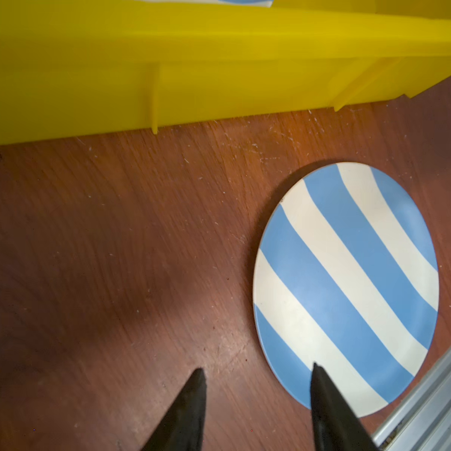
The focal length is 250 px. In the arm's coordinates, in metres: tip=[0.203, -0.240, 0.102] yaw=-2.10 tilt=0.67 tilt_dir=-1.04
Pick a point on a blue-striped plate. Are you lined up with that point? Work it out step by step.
Blue-striped plate: pixel (347, 276)
Spot straight below the gripper: (208, 326)
Gap right in the picture ~ 0.119 m
Gap up in the picture ~ 0.030 m
Picture right, in the arm's axes = (cos(yaw), sin(yaw)) = (cos(-2.10), sin(-2.10)) = (-0.505, -0.863)
Picture up, in the arm's axes = (-sin(yaw), cos(yaw)) = (0.863, -0.505)
Move = gap right * picture right + gap up * picture up = 0.119 * (-0.505, -0.863) + 0.030 * (0.863, -0.505) = (-0.034, -0.118) m
Target = tip + move = (0.203, -0.240) + (-0.034, -0.118) = (0.169, -0.358) m
Distance to move = sqrt((-0.034)**2 + (-0.118)**2) = 0.123 m
Lined up (within 0.02 m)? 0.123 >= 0.02, so no
